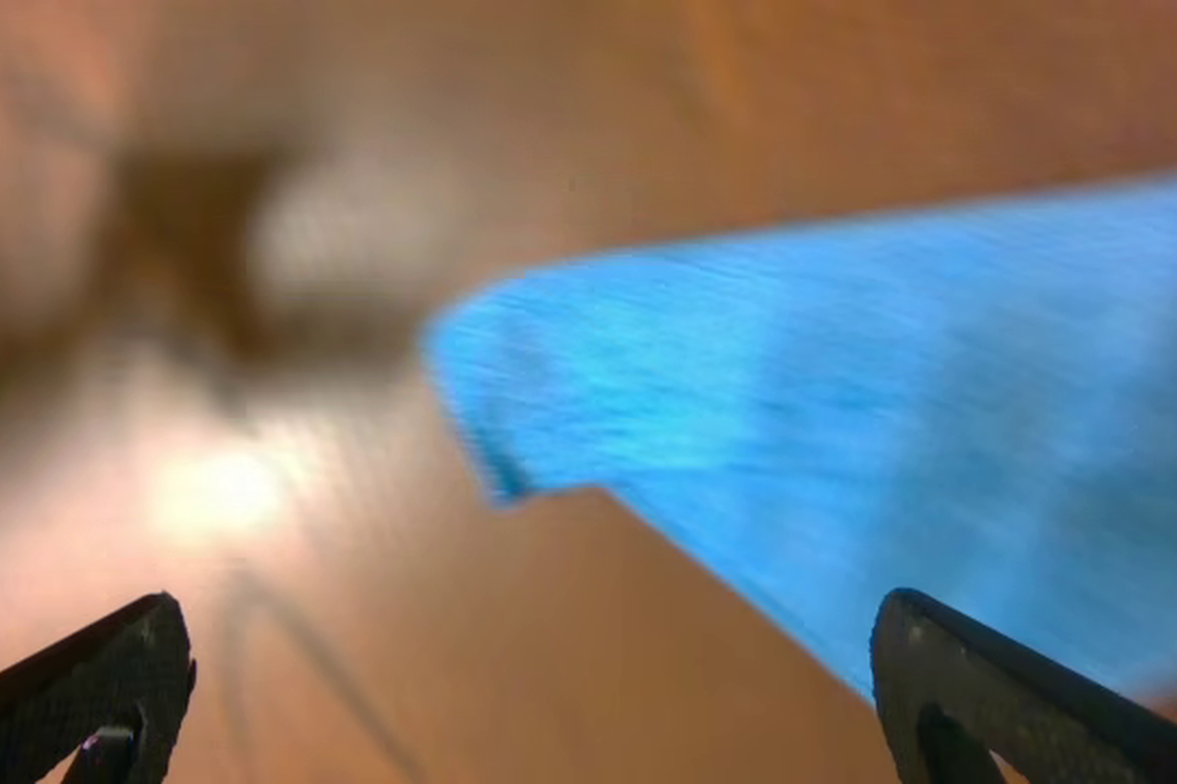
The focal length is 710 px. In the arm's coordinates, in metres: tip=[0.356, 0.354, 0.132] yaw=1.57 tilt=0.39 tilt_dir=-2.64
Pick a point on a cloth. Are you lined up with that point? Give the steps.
Cloth: pixel (890, 401)
Where the gripper would land: (604, 459)
Gap right in the picture ≈ 0.085 m
Gap up in the picture ≈ 0.022 m
Picture right, in the arm's axes = (cos(yaw), sin(yaw)) = (cos(1.57), sin(1.57)) = (0.001, 1.000)
Picture up, in the arm's axes = (-sin(yaw), cos(yaw)) = (-1.000, 0.001)
Move = gap right × picture right + gap up × picture up = 0.085 × (0.001, 1.000) + 0.022 × (-1.000, 0.001) = (-0.022, 0.085) m
Target = tip + move = (0.356, 0.354) + (-0.022, 0.085) = (0.334, 0.439) m
Distance to move = √((-0.022)² + 0.085²) = 0.088 m
Lined up (within 0.02 m)? 0.088 ≥ 0.02, so no
